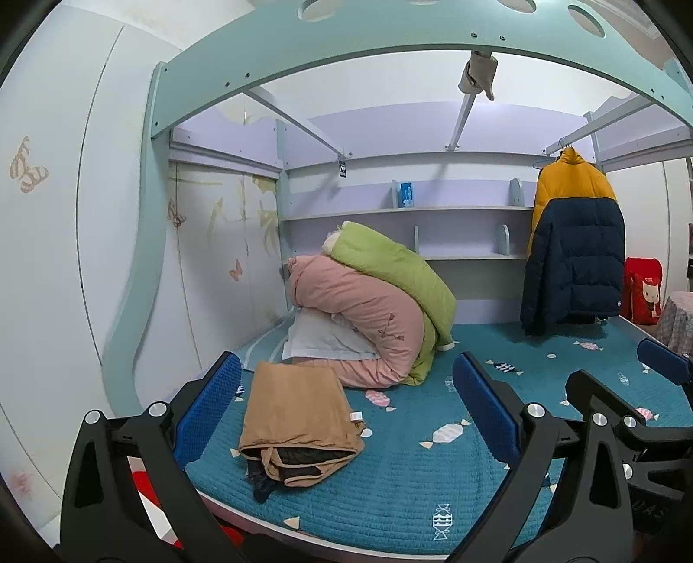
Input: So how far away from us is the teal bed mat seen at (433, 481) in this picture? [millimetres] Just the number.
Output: 468
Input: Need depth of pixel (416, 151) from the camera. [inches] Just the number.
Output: 48.0
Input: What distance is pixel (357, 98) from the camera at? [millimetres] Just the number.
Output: 1228
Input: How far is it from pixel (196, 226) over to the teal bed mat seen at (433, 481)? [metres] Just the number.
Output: 1.095
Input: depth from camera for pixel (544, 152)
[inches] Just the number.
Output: 39.9
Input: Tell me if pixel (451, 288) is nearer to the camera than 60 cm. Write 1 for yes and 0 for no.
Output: 0
